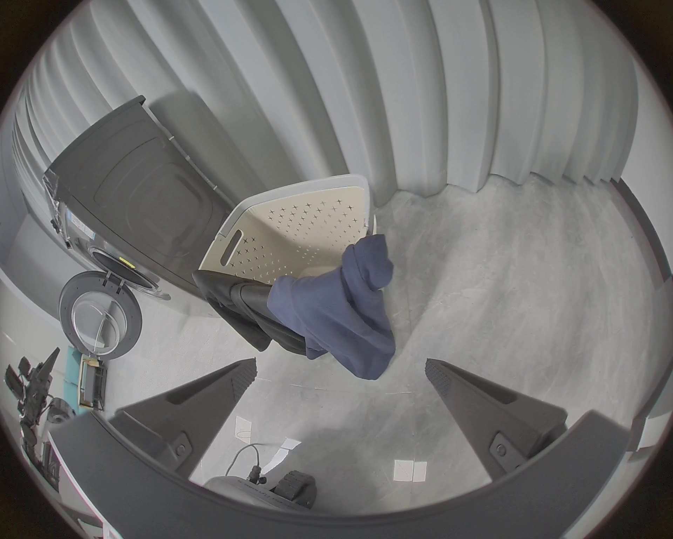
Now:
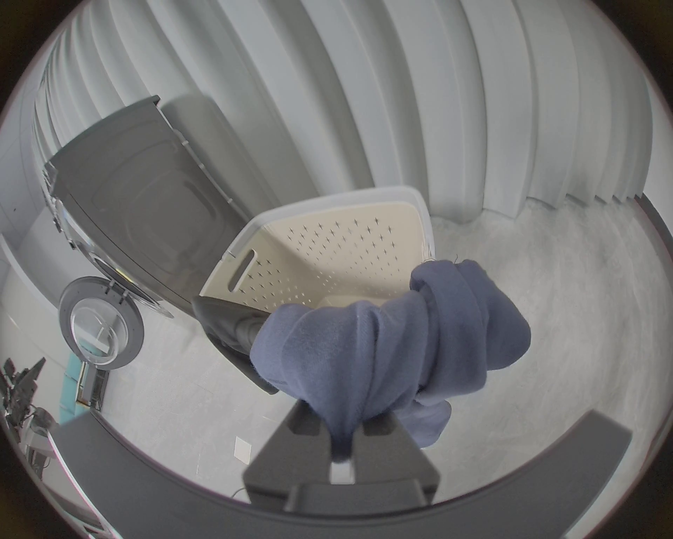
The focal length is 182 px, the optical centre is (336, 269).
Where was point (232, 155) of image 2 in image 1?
[214, 145]
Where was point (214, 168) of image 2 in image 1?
[198, 158]
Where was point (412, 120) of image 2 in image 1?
[377, 108]
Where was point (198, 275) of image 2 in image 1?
[190, 257]
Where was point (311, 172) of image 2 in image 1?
[288, 157]
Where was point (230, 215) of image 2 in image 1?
[217, 200]
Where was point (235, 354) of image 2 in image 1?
[231, 314]
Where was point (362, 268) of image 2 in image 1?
[333, 241]
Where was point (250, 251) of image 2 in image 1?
[238, 231]
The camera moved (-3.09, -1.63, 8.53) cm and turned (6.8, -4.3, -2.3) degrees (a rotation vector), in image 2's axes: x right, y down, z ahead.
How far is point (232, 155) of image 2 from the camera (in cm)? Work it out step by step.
In image 1: (214, 145)
Lens distortion: too large to triangulate
Depth by eye ~ 53.8 cm
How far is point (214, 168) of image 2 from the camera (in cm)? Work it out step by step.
In image 1: (198, 158)
Lens distortion: too large to triangulate
Depth by eye ~ 52.1 cm
